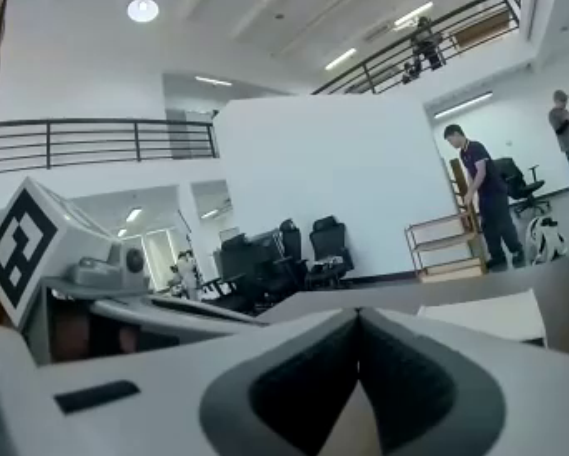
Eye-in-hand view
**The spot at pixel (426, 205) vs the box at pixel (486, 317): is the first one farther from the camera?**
Yes

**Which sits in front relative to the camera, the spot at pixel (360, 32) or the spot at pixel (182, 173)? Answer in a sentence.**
When the spot at pixel (360, 32) and the spot at pixel (182, 173) are compared by distance to the camera, the closer is the spot at pixel (182, 173).

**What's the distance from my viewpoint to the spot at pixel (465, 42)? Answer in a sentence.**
From the viewpoint of this photo, the spot at pixel (465, 42) is 2.89 m away.

